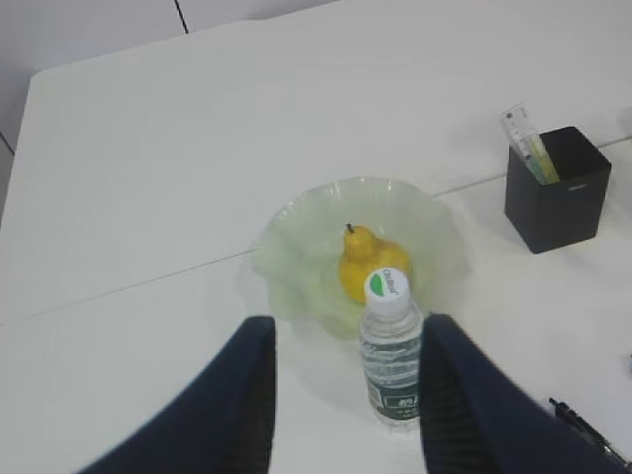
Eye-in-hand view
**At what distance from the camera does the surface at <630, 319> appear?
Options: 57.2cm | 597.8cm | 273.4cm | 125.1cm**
57.2cm

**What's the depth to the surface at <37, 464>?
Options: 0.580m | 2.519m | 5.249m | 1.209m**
0.580m

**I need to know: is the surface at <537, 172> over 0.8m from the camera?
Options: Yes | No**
No

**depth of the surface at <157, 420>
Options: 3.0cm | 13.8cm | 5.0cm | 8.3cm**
8.3cm

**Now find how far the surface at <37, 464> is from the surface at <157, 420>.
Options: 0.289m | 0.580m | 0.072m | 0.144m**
0.580m

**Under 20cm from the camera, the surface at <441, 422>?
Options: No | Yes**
Yes

